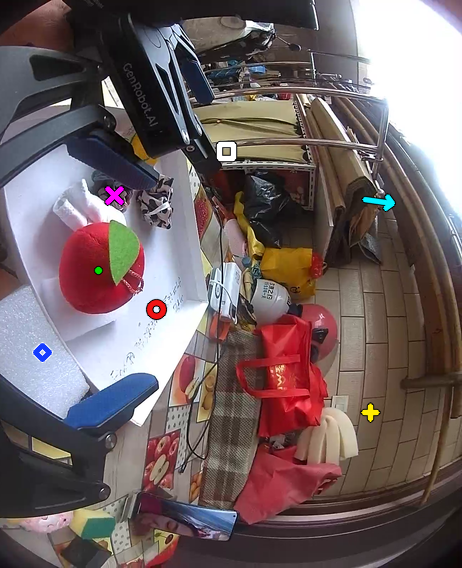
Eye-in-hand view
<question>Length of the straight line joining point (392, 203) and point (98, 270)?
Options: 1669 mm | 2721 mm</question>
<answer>1669 mm</answer>
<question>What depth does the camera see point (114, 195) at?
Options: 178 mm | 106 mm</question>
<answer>178 mm</answer>
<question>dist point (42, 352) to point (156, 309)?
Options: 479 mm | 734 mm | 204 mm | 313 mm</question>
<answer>204 mm</answer>
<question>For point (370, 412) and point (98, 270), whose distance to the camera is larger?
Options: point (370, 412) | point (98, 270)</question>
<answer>point (370, 412)</answer>
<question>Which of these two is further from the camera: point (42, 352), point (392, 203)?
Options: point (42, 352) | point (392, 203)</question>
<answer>point (392, 203)</answer>
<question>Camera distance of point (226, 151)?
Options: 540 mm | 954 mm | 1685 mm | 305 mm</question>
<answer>954 mm</answer>
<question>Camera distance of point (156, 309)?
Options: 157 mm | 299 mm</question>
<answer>299 mm</answer>
